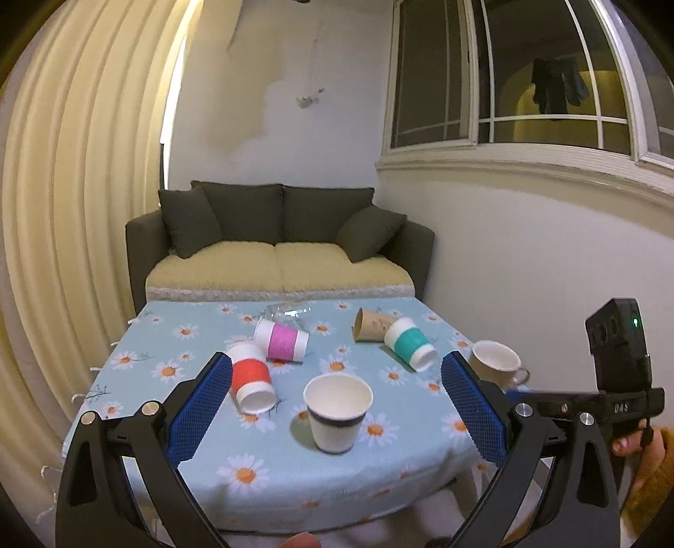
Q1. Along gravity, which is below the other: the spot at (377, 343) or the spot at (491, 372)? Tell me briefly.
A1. The spot at (377, 343) is lower.

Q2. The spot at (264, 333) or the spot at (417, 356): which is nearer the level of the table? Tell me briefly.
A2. The spot at (417, 356) is lower.

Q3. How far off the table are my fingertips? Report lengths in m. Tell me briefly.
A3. I'd estimate 0.215 metres.

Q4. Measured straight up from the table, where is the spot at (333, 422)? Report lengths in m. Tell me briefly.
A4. Its height is 0.078 metres.

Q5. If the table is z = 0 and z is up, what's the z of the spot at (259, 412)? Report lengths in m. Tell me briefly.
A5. Its height is 0.000 metres.

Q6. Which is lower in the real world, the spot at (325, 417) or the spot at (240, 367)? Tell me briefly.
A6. The spot at (240, 367) is lower.

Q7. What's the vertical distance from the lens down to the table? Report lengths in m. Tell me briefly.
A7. It's 0.291 metres up.

